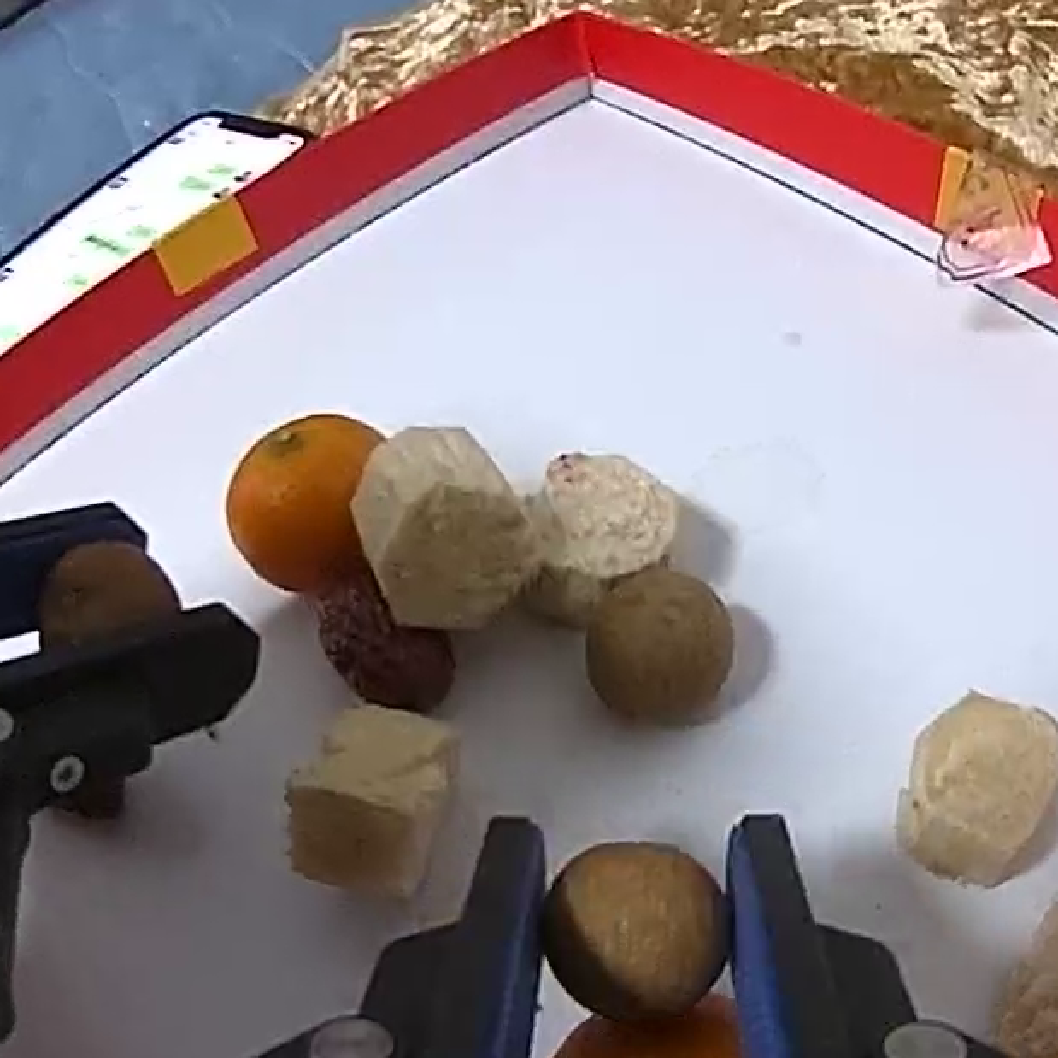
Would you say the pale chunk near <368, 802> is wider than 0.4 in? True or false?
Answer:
true
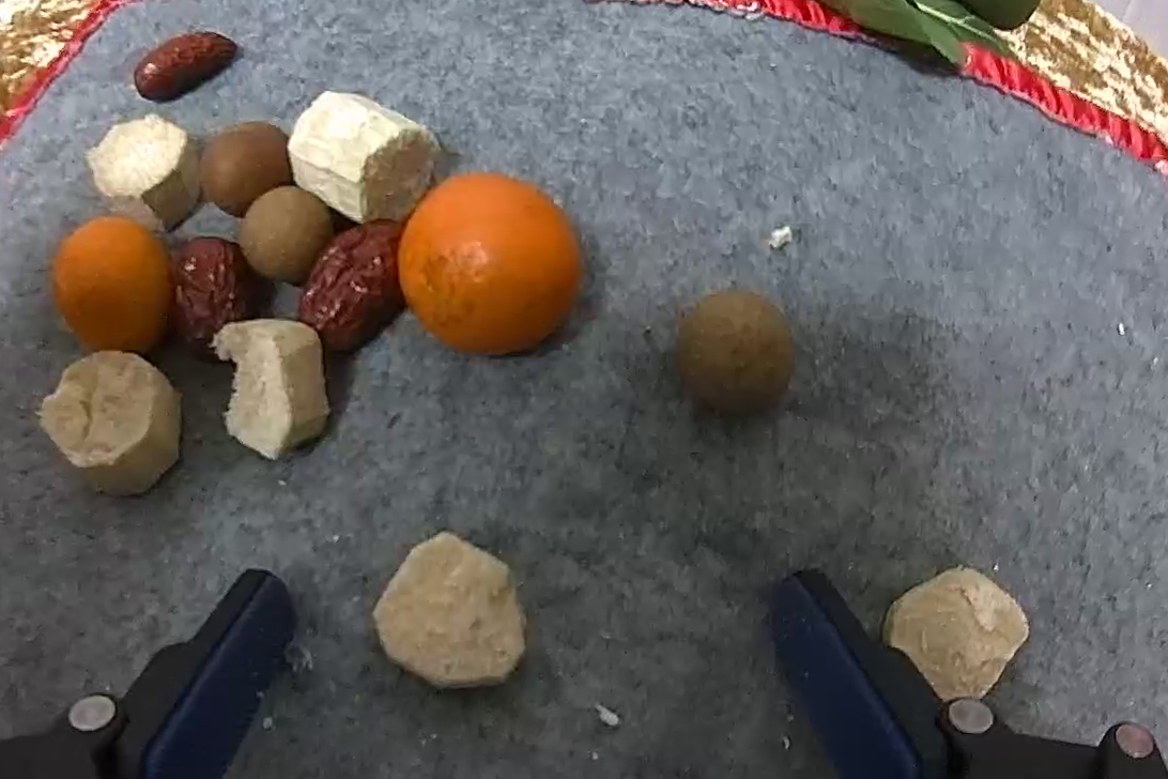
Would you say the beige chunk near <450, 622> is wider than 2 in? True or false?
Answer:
false
